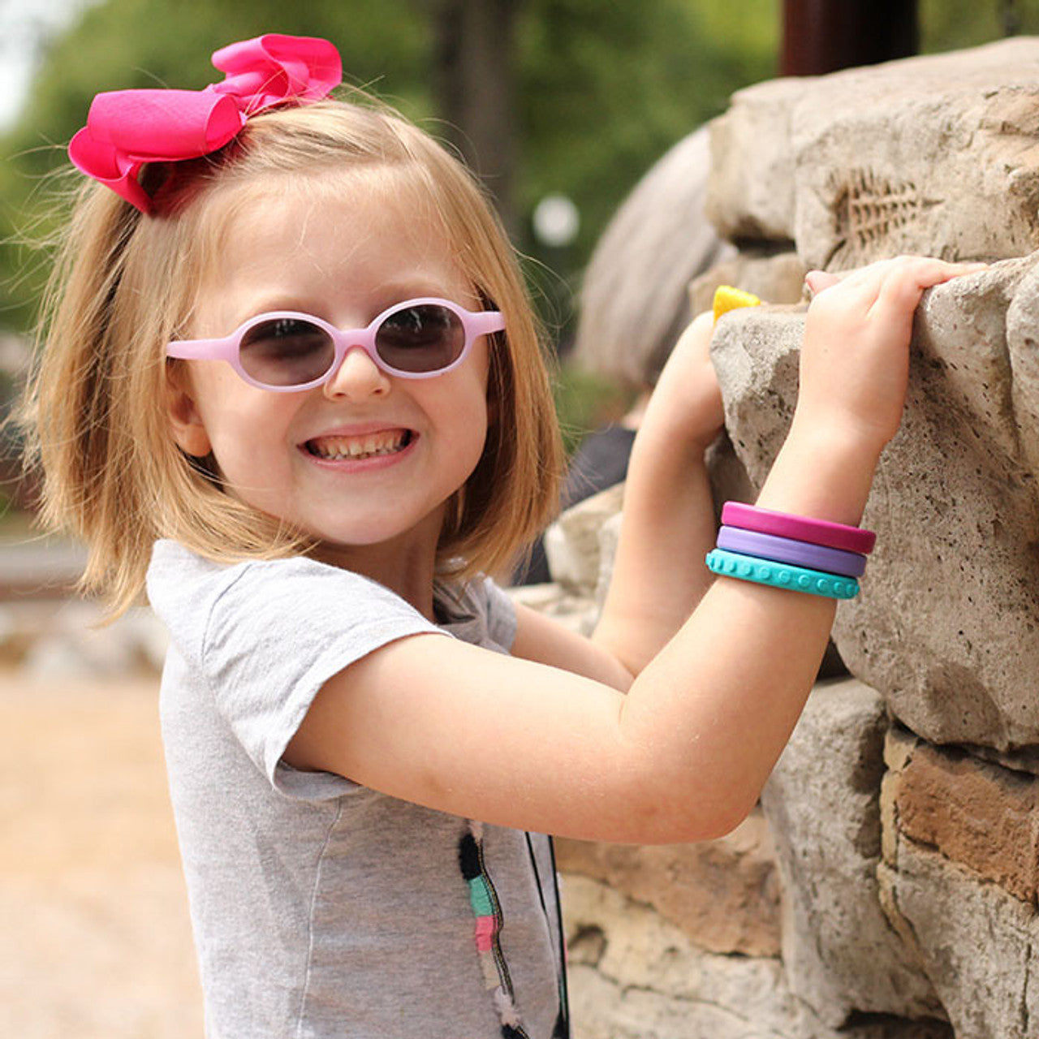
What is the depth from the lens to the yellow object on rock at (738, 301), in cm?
112.2
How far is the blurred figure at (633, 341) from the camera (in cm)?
183.3
